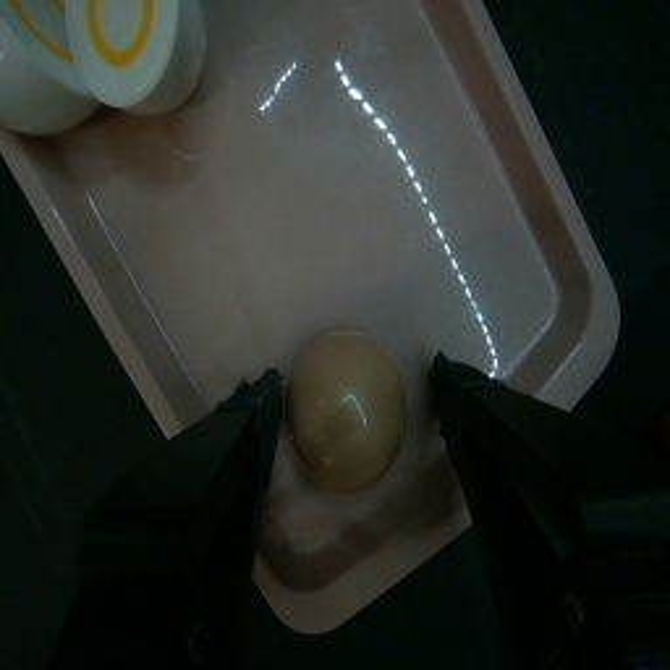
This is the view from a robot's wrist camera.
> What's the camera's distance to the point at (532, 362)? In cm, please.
15.4 centimeters.
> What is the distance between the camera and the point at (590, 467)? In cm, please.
7.8 centimeters.
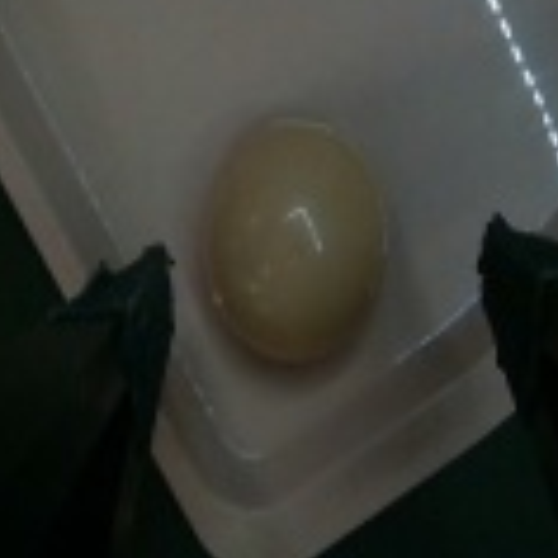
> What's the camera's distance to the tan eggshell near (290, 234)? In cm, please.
16.1 centimeters.
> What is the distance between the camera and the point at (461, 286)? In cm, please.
18.4 centimeters.
